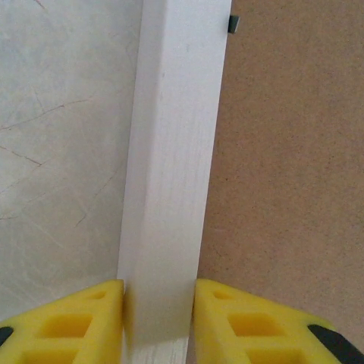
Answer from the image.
### I want to know the distance between the gripper fingertips and the white rail at pixel column 169, row 151.
about 46 millimetres

### Determine the left-right offset of the small dark clip at pixel column 233, row 24 from the fingertips.
right by 19 millimetres

### The small dark clip at pixel column 233, row 24: how far in front of the fingers, along the direction the hand points?
about 20 millimetres

